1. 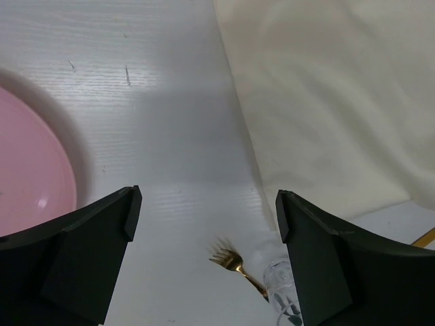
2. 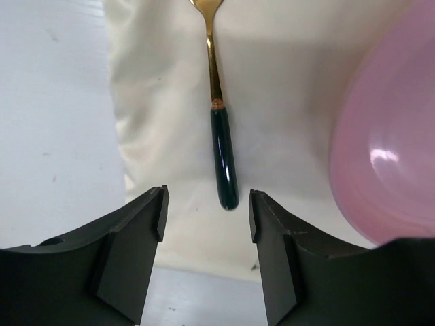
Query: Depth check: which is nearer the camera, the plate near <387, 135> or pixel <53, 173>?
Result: The plate near <387, 135>.
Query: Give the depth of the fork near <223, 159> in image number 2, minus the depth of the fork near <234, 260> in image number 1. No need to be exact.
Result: -5 inches.
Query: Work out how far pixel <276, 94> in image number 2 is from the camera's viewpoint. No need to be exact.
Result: ~6 inches.
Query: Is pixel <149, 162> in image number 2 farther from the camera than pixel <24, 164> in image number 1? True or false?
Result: False.
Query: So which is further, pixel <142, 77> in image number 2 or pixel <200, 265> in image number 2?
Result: Pixel <200, 265> in image number 2.
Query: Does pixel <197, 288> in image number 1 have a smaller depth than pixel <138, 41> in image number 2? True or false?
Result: False.
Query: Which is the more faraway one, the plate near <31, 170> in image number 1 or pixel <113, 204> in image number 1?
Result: The plate near <31, 170> in image number 1.
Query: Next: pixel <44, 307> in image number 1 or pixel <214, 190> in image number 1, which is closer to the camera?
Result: Pixel <44, 307> in image number 1.
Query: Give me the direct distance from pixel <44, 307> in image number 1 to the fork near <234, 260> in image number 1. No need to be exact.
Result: ~10 inches.
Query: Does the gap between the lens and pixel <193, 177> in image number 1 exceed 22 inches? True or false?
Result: False.
